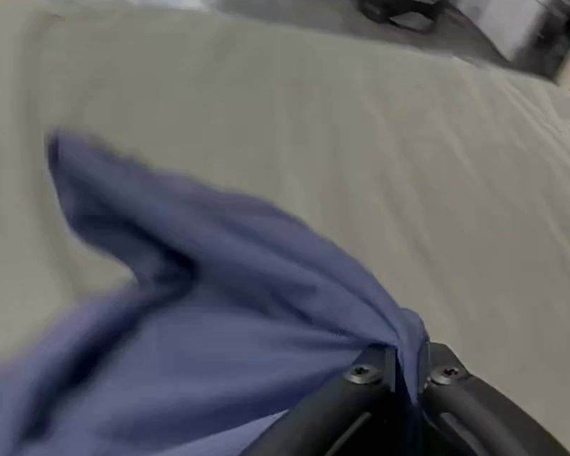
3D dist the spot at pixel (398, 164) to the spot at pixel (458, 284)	19.9 cm
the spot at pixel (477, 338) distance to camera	35.2 cm
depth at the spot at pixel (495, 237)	45.7 cm
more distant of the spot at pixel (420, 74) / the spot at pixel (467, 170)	The spot at pixel (420, 74)
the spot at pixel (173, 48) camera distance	65.3 cm
